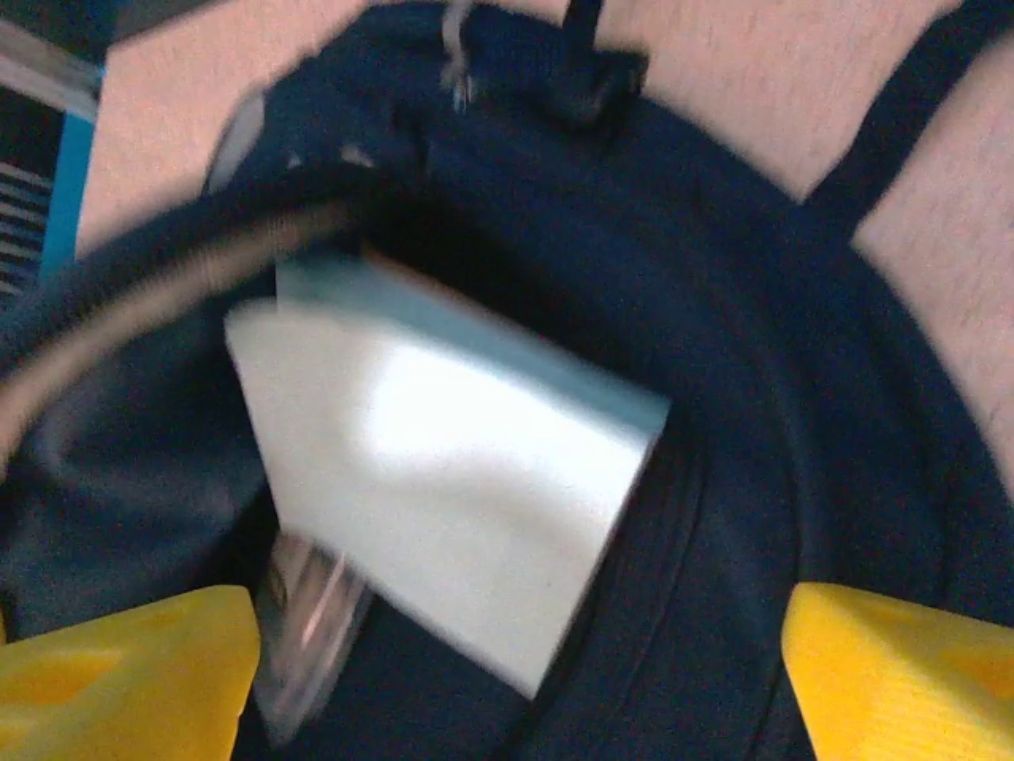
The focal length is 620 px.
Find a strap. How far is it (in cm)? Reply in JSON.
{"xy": [948, 46], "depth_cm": 21.9}
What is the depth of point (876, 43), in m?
0.233
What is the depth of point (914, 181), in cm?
22.2
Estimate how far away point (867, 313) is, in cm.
21.0
